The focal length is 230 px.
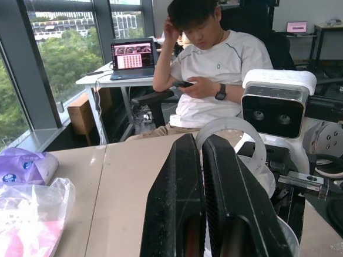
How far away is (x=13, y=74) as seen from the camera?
48.78 inches

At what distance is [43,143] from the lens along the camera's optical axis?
47.43 inches

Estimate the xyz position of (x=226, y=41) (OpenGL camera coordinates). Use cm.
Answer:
(23.9, 38.3, -100.3)

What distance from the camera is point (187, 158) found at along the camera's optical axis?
0.075 metres

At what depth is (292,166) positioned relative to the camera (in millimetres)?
169

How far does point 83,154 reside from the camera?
0.569m

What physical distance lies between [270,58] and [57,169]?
928 mm

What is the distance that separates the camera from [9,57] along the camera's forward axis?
3.947ft

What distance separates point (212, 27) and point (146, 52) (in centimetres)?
68.6

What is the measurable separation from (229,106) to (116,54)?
899mm

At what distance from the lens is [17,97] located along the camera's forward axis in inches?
50.51

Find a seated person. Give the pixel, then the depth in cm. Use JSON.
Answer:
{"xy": [214, 61], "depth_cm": 101.7}

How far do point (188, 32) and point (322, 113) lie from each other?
0.895 m

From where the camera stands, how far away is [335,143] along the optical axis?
251 mm

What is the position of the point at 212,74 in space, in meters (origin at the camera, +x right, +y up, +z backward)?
(0.182, 0.238, -1.019)

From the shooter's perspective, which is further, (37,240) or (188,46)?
(188,46)

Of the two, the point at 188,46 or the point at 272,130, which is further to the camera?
the point at 188,46

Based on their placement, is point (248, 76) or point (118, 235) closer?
point (248, 76)
